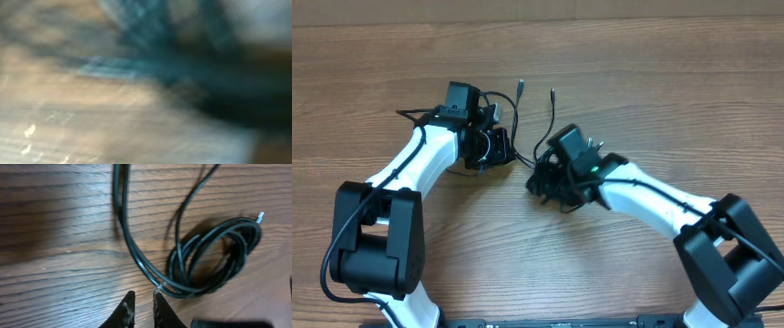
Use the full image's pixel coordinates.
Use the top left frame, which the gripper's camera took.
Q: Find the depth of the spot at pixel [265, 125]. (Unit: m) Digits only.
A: 0.103
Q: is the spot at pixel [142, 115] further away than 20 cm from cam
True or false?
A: false
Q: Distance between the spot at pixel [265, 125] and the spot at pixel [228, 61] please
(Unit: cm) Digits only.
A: 2.0
